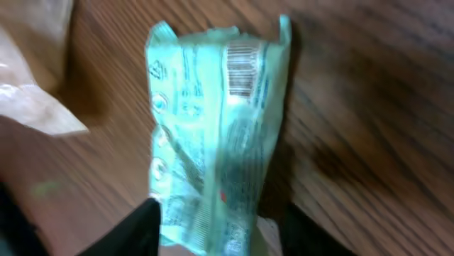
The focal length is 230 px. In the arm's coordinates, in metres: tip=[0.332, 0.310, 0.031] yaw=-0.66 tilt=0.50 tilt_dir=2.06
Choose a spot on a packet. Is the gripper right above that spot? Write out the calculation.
Packet: pixel (213, 128)
Where the gripper would land: (231, 203)
Offset right in the image ≈ -0.011 m
Offset up in the image ≈ 0.032 m
Image right, in the arm's axes = (cos(yaw), sin(yaw)) = (cos(-0.66), sin(-0.66)) = (0.790, -0.613)
Image up, in the arm's axes = (-sin(yaw), cos(yaw)) = (0.613, 0.790)
Move = offset right × image right + offset up × image up = -0.011 × (0.790, -0.613) + 0.032 × (0.613, 0.790) = (0.011, 0.032) m
New position = tip + move = (0.332, 0.310) + (0.011, 0.032) = (0.343, 0.342) m
Distance to move = √(0.011² + 0.032²) = 0.034 m
Lined up (within 0.02 m)? 0.034 ≥ 0.02, so no
